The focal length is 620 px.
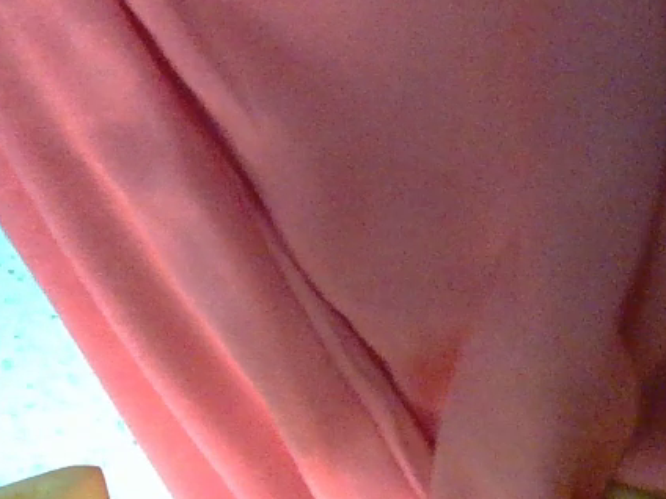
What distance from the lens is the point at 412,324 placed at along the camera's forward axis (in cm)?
9.8

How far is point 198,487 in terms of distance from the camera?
5.38 inches

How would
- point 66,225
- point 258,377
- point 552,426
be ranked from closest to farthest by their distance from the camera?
point 552,426 < point 258,377 < point 66,225

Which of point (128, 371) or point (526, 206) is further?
point (128, 371)

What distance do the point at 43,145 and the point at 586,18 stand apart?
111 millimetres

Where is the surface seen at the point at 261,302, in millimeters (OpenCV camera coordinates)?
(-13, 9, 108)

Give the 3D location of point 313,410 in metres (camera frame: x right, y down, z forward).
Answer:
(-0.003, 0.028, 0.106)

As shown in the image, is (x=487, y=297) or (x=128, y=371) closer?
(x=487, y=297)

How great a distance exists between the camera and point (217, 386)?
0.122 m

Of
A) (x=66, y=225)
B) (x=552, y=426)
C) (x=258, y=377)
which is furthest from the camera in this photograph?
(x=66, y=225)

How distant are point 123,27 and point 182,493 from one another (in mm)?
101

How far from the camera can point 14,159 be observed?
0.459 ft

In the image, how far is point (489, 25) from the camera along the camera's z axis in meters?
0.085

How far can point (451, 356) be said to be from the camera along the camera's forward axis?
97 millimetres

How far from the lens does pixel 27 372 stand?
0.598ft

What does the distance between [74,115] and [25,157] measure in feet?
0.065

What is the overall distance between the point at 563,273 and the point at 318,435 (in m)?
0.050

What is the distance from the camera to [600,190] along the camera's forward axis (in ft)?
0.262

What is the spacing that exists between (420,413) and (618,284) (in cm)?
3.9

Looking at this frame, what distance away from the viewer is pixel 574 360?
0.082 metres

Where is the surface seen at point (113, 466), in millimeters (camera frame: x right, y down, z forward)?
(-60, 60, 167)

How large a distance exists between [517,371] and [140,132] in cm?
8.0

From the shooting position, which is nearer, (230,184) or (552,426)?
(552,426)
